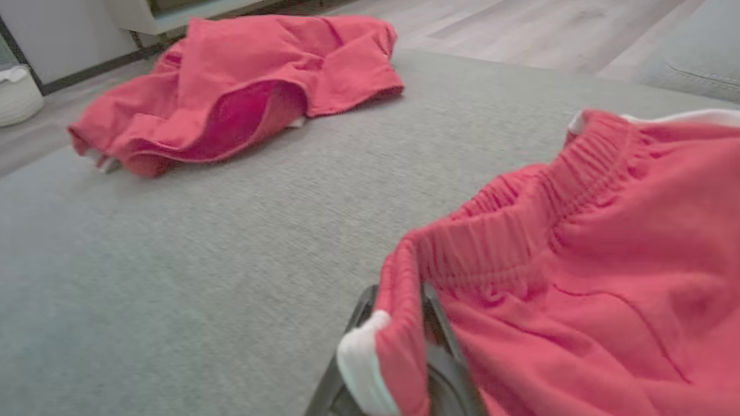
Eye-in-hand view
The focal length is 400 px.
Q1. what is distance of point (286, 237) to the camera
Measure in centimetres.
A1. 19.5 cm

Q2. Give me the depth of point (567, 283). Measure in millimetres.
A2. 127 mm

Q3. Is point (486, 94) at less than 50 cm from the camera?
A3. yep

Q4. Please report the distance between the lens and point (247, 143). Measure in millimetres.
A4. 262 mm

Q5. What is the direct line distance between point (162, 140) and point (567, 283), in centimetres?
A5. 25.7 cm

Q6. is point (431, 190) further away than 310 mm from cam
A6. nope

